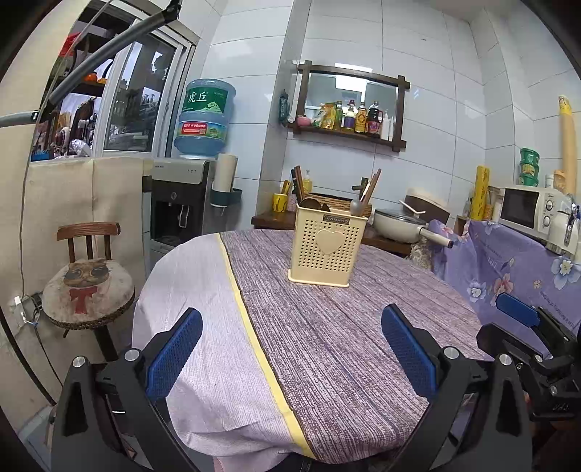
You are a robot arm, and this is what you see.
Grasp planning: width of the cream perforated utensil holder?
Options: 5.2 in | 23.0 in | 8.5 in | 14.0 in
5.2 in
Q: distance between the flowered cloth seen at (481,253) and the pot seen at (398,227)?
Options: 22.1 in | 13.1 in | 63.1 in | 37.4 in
22.1 in
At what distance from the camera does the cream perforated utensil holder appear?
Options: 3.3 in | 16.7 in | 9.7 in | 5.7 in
16.7 in
